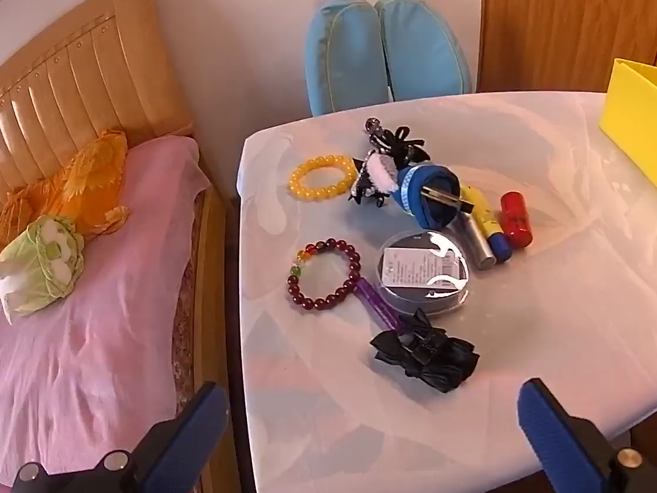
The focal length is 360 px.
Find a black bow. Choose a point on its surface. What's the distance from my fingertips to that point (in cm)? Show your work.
Where the fingertips would meet: at (371, 378), depth ≈ 13.1 cm
Black bow: at (432, 356), depth ≈ 23.9 cm
Ahead = object depth - fingertip depth = 23.9 - 13.1 = 10.8 cm
Right of the fingertips ≈ 4.2 cm
Down from the fingertips ≈ 1.4 cm
Straight-line distance = √(ahead² + right² + down²) = √(10.8² + 4.2² + 1.4²) = 11.7 cm
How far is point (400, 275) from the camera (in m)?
0.280
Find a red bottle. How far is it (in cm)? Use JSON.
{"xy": [513, 219], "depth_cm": 30.1}
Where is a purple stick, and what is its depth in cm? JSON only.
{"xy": [364, 290], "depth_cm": 29.4}
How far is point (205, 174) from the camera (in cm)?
113.1
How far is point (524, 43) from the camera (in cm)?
85.1
